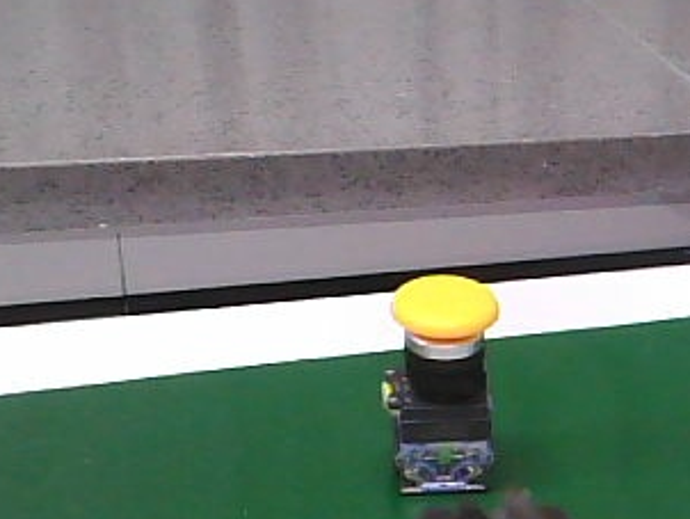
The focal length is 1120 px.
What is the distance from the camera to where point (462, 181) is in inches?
25.65

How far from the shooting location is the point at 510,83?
73.3 centimetres

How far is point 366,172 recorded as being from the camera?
0.639m

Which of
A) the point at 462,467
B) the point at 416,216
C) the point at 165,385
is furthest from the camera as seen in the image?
the point at 416,216

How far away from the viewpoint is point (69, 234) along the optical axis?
2.080ft

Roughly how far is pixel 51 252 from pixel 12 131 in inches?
2.68

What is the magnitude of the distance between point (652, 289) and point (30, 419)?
38.9 centimetres

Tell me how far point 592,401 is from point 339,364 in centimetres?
11.0

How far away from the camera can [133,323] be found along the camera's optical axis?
0.652m

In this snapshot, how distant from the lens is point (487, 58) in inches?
30.71

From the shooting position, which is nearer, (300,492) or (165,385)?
(300,492)

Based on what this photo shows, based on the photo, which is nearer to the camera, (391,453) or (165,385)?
(391,453)

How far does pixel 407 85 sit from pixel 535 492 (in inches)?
14.84

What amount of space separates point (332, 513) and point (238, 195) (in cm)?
27.1

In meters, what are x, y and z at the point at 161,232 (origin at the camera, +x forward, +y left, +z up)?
(0.647, 0.101, 0.015)

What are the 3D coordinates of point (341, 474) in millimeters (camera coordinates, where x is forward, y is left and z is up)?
(418, 1, -80)

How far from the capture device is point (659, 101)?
708 millimetres

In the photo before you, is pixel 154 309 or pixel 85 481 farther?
pixel 154 309

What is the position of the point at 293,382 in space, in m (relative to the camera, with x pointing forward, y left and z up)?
(0.473, 0.021, -0.052)

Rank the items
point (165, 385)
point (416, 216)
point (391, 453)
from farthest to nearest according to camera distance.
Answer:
point (416, 216), point (165, 385), point (391, 453)

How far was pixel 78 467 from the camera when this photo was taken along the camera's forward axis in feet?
1.400

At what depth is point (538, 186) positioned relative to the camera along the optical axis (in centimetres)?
66.3

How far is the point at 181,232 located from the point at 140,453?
0.234 m
